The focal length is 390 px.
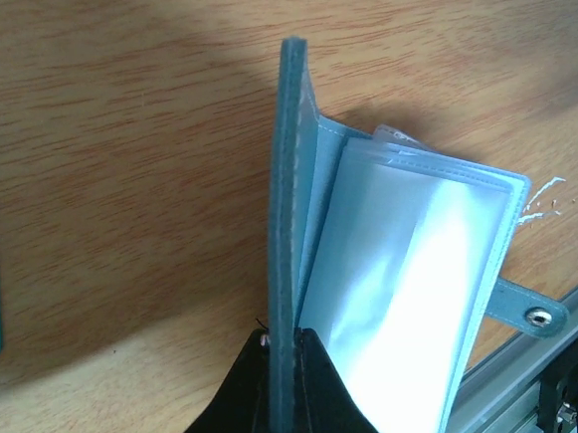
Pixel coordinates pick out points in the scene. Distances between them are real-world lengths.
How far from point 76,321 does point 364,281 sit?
78mm

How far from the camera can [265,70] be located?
0.343 ft

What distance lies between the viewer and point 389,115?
132 millimetres

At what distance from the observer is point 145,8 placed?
0.281 ft

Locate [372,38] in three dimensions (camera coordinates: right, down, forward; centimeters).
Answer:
(2.6, -5.5, 12.1)

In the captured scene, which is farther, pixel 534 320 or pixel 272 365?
pixel 534 320

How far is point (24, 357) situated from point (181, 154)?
0.203 ft

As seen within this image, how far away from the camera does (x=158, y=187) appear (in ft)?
0.321

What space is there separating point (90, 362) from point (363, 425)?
7.7cm

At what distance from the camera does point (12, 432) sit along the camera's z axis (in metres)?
0.095

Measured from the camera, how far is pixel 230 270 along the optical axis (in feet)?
0.379

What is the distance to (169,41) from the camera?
9.0cm

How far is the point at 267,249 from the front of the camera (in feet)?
0.396

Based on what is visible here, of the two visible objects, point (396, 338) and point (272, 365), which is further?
point (396, 338)

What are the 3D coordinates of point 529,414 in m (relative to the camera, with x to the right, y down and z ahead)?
(0.163, 0.134, 0.266)

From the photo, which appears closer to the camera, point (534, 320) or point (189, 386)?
point (189, 386)

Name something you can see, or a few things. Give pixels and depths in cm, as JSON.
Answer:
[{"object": "card holder", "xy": [413, 274], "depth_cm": 11.5}]

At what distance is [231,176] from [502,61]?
0.409ft
